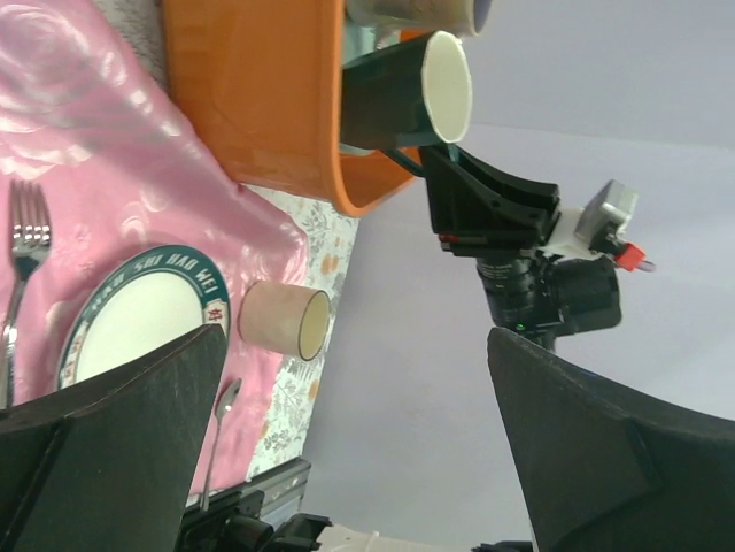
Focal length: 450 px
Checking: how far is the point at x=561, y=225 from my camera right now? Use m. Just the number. 0.387
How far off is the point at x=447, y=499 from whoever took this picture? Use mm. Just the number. 801
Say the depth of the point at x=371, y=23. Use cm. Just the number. 40.2
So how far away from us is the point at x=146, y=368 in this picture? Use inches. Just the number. 4.0
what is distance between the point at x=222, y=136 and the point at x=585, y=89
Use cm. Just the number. 67.2
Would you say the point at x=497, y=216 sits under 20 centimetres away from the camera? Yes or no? no
